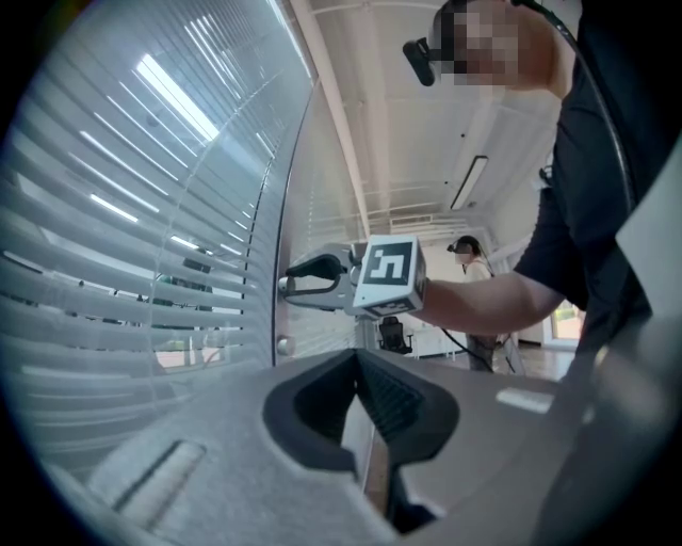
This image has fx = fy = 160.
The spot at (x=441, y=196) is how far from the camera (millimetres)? 2954 millimetres
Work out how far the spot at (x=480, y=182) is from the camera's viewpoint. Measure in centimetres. 234.7 centimetres
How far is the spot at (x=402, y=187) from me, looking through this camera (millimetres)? 2822 millimetres
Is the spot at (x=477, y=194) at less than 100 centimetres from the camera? No
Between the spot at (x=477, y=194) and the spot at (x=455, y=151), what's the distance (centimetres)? 120.4 centimetres
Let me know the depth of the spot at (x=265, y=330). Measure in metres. 0.213 metres
